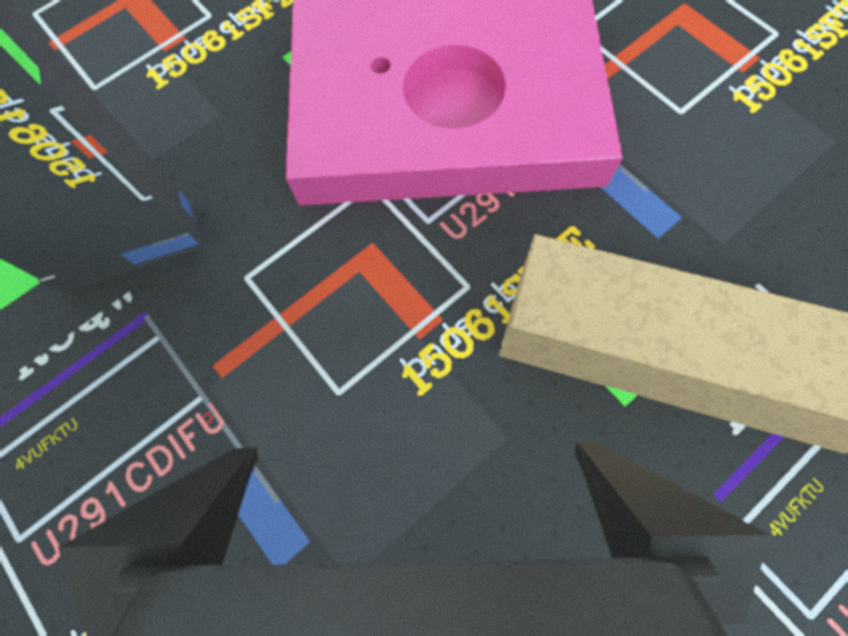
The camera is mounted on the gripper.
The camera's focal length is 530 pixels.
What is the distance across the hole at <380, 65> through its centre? Approx. 0.01 meters.
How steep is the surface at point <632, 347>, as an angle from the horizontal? Approx. 0°.
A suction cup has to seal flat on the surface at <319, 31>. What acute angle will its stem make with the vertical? Approx. 0°.
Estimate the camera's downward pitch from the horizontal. Approx. 72°.
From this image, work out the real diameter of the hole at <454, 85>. Approx. 0.05 meters.
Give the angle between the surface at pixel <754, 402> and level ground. Approx. 90°.
